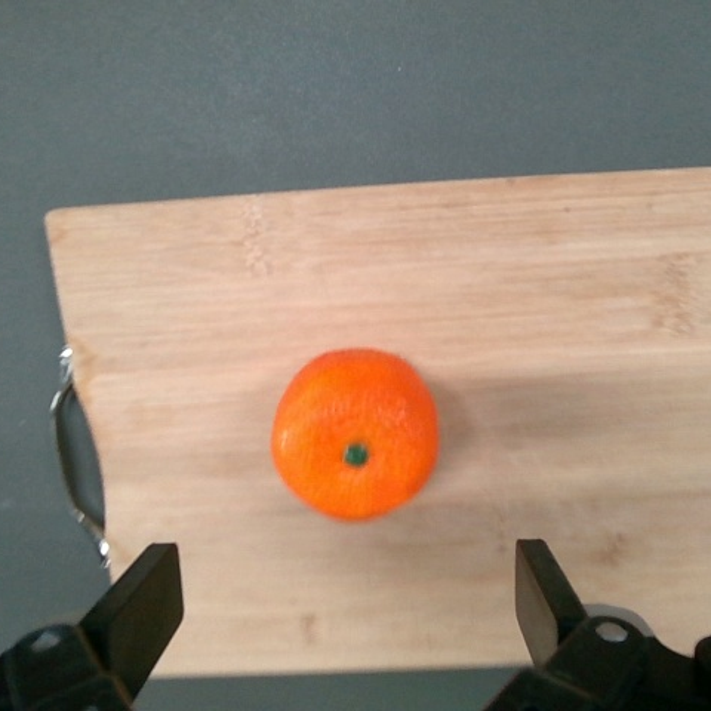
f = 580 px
Sliding the camera sideways to get the board seen at <597, 325> out of the shot quickest, which way should it move, right or left? Format: JSON -> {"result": "left"}
If a camera held a short fixed distance away must tile images to capture a whole object, which of the orange seen at <354, 437> or the board seen at <597, 325> would need more tiles? Format: JSON -> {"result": "the board"}
Moving the board seen at <597, 325> the greatest distance sideways to touch a side border, which border, left or right, would it touch? Format: JSON -> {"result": "left"}
If a list named the board seen at <597, 325> as the compact one and the orange seen at <354, 437> as the bulky one, would the list contain an error? Format: JSON -> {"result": "yes"}
